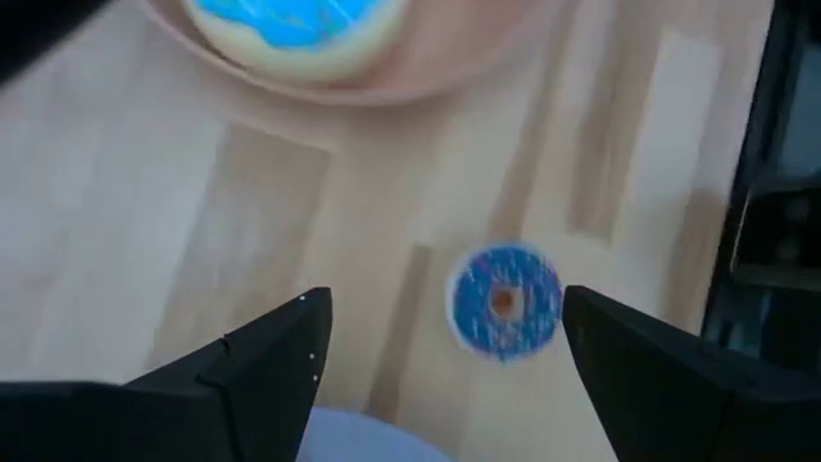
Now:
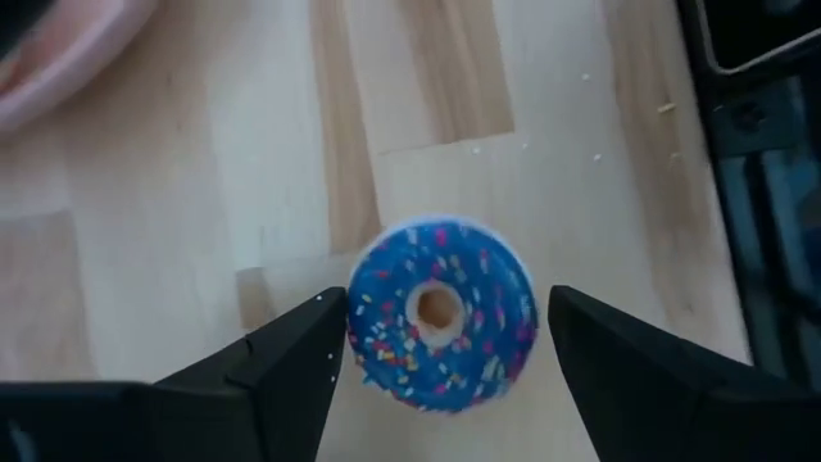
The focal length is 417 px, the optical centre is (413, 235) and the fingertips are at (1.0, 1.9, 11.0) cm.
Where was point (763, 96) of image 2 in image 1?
[746, 295]
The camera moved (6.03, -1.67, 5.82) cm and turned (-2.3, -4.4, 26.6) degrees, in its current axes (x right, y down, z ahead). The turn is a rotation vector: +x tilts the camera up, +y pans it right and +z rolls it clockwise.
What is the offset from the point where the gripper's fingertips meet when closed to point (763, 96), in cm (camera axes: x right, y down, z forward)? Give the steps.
In image 1: (746, 295)
Lens distortion: small, but the point shifts too little to triangulate reliably
Depth by eye ≈ 10.1 cm
Right of the camera = (x − centre x) × depth / focal length = (763 − 413) × 10.1 / 417 = 8.5 cm
Down from the camera = (y − centre y) × depth / focal length = (96 − 235) × 10.1 / 417 = -3.4 cm
From the fingertips = (right, down, depth) − fingertips = (8.5, -3.4, 10.1) − (1.0, 1.9, 11.0) = (7.5, -5.3, -0.9) cm
Is that point where the fingertips would close? no
